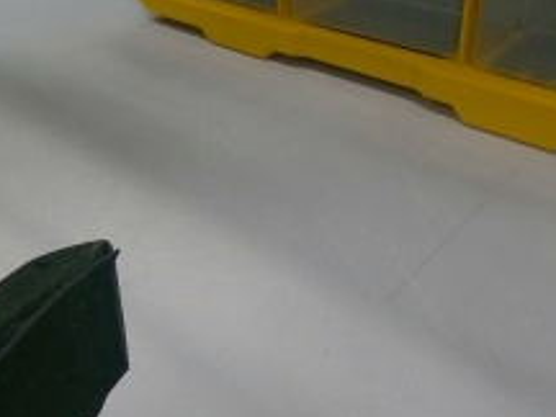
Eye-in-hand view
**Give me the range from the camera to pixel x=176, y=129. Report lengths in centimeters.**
29.7 centimeters

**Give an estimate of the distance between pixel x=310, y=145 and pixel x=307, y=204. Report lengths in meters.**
0.048 meters

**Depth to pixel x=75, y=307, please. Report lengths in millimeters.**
78 millimeters

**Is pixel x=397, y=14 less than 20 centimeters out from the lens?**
no

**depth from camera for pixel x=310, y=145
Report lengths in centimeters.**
27.4 centimeters

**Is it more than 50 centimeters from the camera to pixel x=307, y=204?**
no

